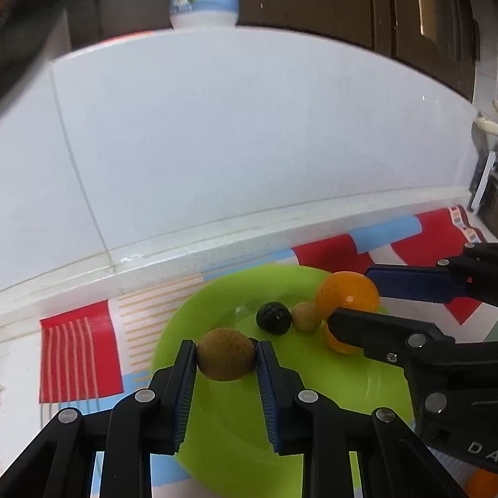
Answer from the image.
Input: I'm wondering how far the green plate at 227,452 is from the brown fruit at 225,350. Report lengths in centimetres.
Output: 10.0 centimetres
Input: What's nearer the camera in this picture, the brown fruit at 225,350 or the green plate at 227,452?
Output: the brown fruit
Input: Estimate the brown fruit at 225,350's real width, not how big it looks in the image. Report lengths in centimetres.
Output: 2.5 centimetres
